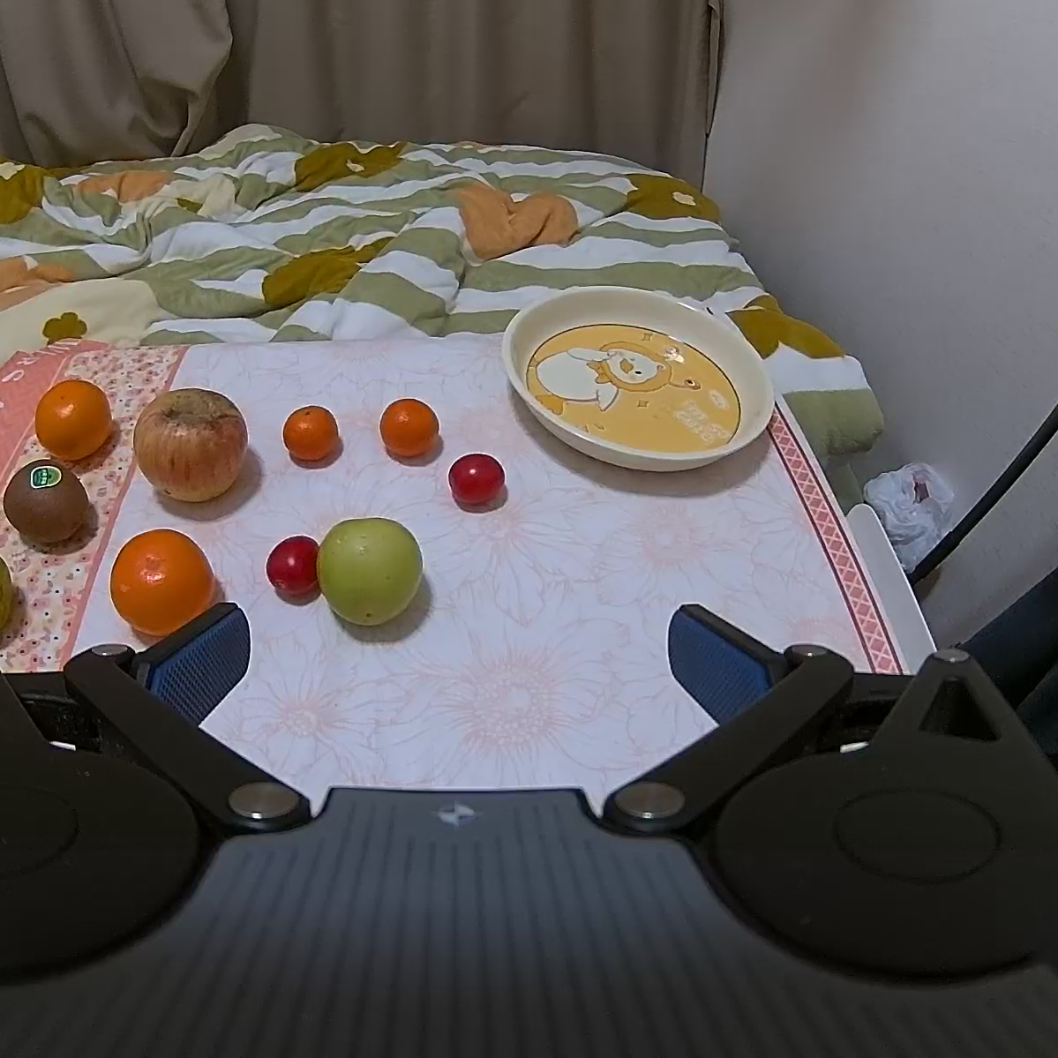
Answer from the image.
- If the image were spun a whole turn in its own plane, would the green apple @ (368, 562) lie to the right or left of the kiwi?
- Right
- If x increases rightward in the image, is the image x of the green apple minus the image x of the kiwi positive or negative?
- Positive
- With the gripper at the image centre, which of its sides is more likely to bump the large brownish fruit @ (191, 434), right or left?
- Left
